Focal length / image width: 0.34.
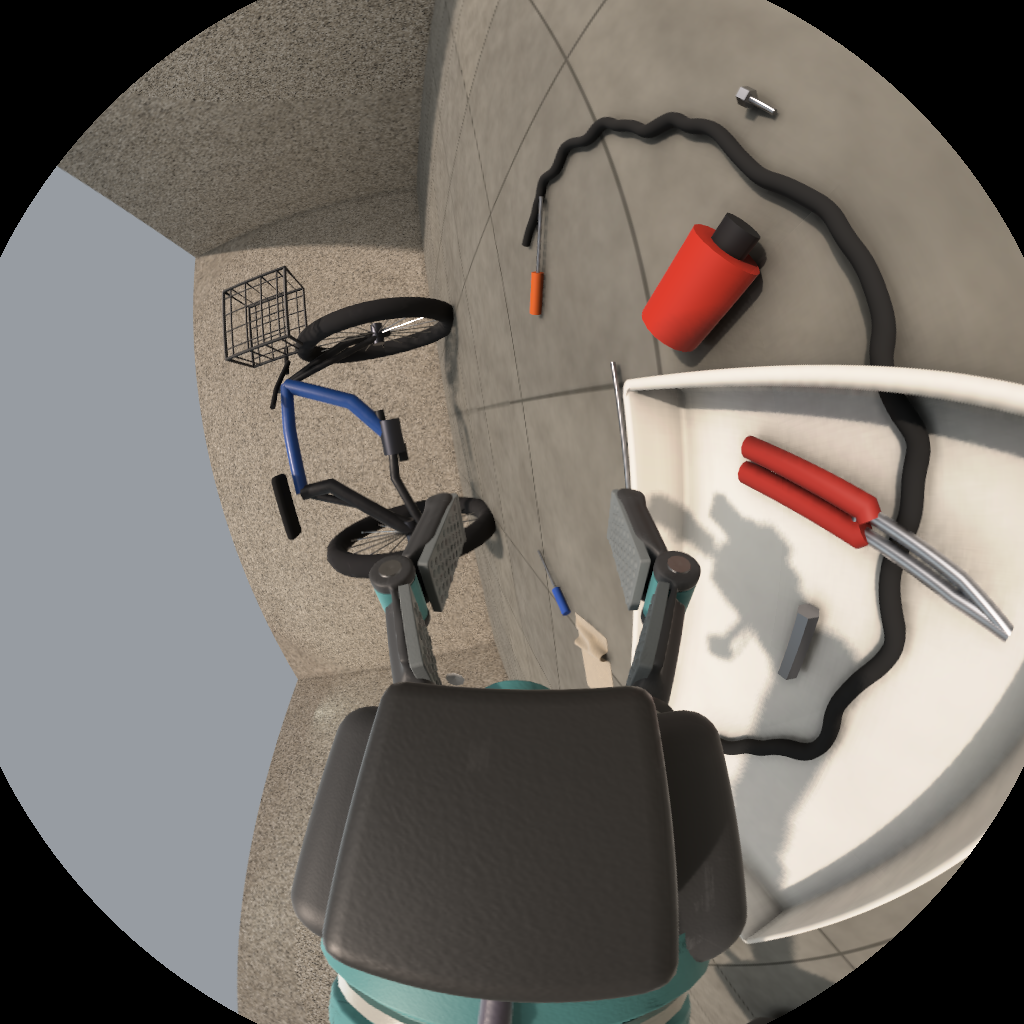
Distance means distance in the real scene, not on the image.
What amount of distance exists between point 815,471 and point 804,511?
0.03 metres

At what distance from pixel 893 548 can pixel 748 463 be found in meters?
0.13

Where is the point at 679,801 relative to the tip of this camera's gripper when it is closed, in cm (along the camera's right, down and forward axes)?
(1.5, 3.5, -10.2)

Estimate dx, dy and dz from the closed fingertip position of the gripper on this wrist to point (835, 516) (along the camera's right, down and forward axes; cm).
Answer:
(17.7, -0.5, 0.1)

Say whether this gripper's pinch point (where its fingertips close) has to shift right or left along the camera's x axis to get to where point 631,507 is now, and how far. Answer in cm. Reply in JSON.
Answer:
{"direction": "right", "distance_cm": 3.5}

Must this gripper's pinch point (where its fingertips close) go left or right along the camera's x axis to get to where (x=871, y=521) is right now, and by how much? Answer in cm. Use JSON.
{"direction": "right", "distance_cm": 18.4}

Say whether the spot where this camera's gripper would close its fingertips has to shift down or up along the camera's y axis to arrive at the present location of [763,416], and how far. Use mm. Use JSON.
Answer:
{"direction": "up", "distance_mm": 77}

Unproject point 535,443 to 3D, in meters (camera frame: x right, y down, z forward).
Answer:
(0.054, -0.157, 0.779)

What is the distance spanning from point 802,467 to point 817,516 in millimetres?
32

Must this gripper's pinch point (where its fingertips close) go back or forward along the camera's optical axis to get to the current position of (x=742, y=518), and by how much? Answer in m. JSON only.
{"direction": "forward", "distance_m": 0.105}

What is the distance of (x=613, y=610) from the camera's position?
1.821 feet

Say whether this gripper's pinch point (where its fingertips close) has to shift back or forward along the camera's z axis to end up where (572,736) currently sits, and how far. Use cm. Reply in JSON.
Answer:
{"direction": "back", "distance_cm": 10.7}

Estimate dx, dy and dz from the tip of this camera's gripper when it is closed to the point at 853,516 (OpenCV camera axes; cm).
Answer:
(18.1, -0.5, -1.1)

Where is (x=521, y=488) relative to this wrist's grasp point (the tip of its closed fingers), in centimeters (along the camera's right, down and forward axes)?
(1.9, -7.6, 86.8)

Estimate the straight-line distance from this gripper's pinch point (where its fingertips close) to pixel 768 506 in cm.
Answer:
20.0

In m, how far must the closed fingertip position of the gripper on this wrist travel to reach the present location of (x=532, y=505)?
0.79

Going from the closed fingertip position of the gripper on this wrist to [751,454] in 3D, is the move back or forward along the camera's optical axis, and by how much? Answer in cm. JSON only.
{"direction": "forward", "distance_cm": 6.5}

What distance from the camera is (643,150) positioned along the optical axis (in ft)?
0.61

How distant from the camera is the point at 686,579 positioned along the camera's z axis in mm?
89

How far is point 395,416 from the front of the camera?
3.01 metres
